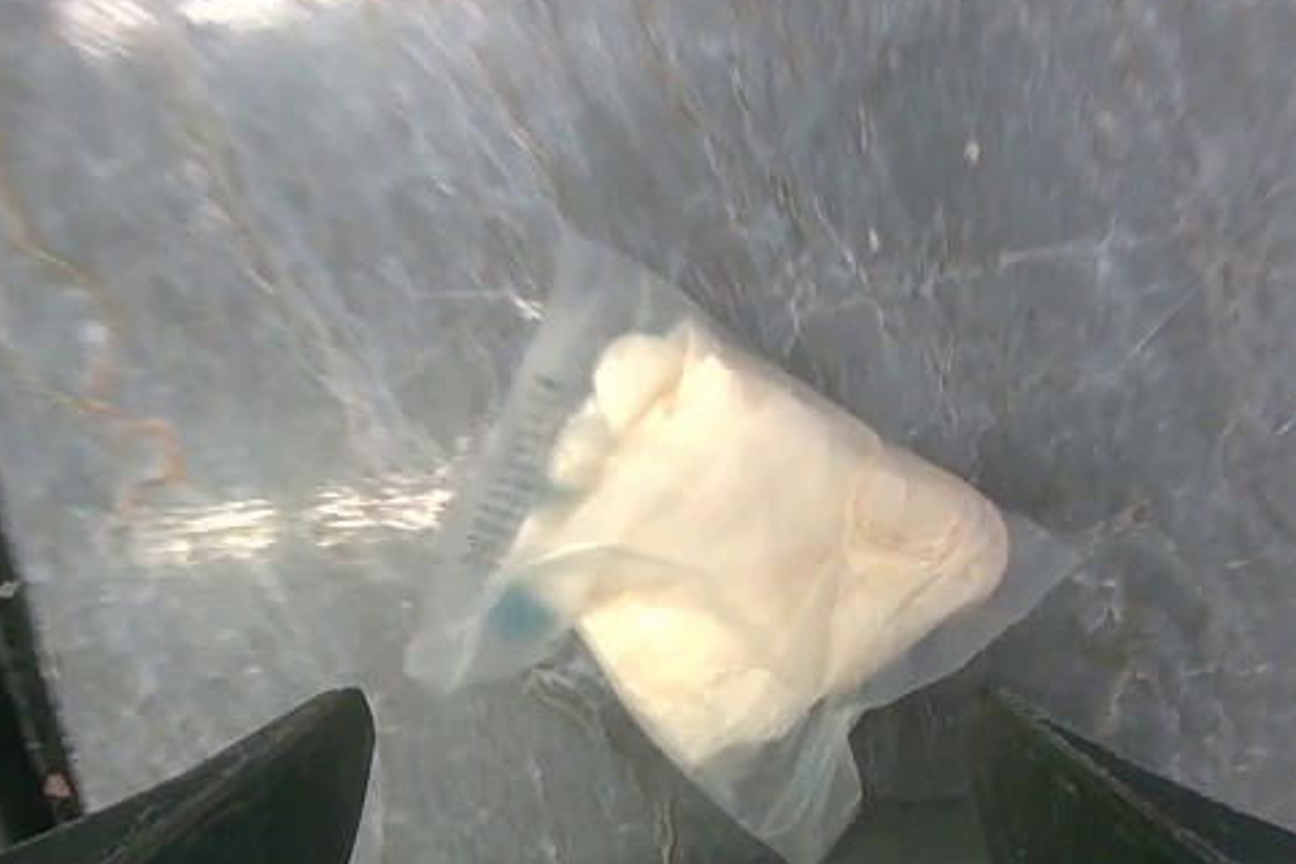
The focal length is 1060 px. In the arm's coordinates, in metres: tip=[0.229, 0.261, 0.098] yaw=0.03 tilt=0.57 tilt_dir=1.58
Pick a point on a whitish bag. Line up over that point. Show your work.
Whitish bag: at (765, 571)
Going straight down, the gripper lands at: (662, 567)
Offset right in the image ≈ 0.021 m
Offset up in the image ≈ -0.001 m
Image right, in the arm's axes = (cos(yaw), sin(yaw)) = (cos(0.03), sin(0.03)) = (1.000, 0.030)
Image up, in the arm's axes = (-sin(yaw), cos(yaw)) = (-0.030, 1.000)
Move = offset right * image right + offset up * image up = 0.021 * (1.000, 0.030) + (-0.001) * (-0.030, 1.000) = (0.021, 0.000) m
Goal = tip + move = (0.229, 0.261) + (0.021, 0.000) = (0.250, 0.261) m
Length of the move = sqrt(0.021^2 + 0.000^2) = 0.021 m
Lined up before the move (within 0.02 m)? 0.021 >= 0.02, so no
